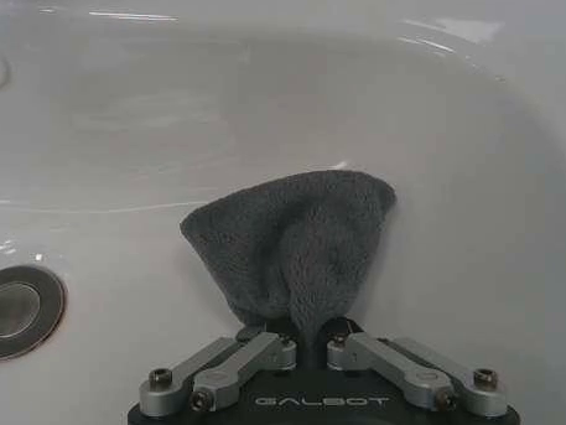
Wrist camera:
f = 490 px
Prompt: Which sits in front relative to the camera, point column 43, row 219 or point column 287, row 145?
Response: Point column 287, row 145 is nearer the lens.

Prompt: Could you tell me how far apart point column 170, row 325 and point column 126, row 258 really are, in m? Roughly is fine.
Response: Just about 0.05 m.

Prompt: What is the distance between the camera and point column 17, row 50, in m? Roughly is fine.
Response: 0.24 m or so.

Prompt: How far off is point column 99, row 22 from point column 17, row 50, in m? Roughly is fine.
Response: Looks like 0.05 m.

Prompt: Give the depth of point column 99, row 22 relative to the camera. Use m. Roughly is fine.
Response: The camera is 0.23 m from point column 99, row 22.

